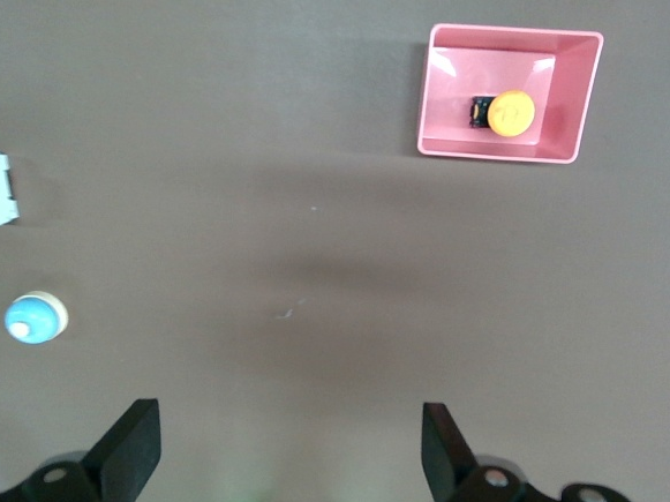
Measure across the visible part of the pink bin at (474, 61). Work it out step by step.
Actual span ≈ 15.0 cm
Edges: (424, 88), (588, 98)
Span in pixels = √((588 - 424)² + (98 - 88)²) = 164 px
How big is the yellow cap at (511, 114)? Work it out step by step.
Actual span ≈ 3.8 cm
Edges: (511, 90), (511, 136)
Span in pixels = 136 - 90 = 46 px
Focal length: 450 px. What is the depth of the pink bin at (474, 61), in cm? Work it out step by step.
Distance = focal length × actual span / span in pixels = 450 × 15.0 / 164 = 41.2 cm
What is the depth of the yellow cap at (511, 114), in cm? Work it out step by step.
Distance = focal length × actual span / span in pixels = 450 × 3.8 / 46 = 37.2 cm
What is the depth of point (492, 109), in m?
0.380
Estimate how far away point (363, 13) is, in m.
0.437
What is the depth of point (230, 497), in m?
0.647
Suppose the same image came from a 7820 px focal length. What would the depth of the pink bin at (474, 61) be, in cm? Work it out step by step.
Distance = focal length × actual span / span in pixels = 7820 × 15.0 / 164 = 715.2 cm
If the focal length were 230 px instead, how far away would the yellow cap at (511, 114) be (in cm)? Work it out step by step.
Distance = focal length × actual span / span in pixels = 230 × 3.8 / 46 = 19.0 cm
